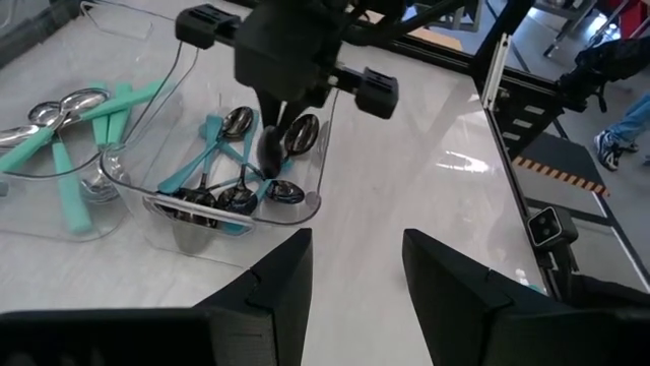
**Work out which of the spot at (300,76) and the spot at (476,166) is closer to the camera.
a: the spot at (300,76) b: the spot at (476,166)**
a: the spot at (300,76)

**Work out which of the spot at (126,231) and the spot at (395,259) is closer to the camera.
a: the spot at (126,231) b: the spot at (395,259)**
a: the spot at (126,231)

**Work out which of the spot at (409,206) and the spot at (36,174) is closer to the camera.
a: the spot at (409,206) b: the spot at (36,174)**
b: the spot at (36,174)

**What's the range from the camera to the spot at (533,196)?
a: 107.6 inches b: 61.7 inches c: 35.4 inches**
b: 61.7 inches

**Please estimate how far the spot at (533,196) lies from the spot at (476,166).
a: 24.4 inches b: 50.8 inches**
b: 50.8 inches

